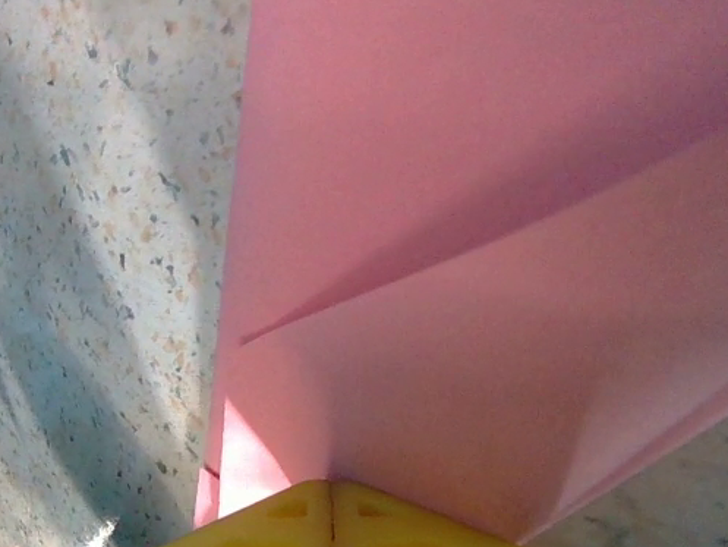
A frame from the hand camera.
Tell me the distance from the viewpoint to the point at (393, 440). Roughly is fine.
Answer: 0.08 metres
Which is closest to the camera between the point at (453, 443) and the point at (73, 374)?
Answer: the point at (453, 443)
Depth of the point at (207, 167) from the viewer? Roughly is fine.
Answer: 0.10 metres
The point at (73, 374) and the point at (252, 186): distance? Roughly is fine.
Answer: 0.09 metres
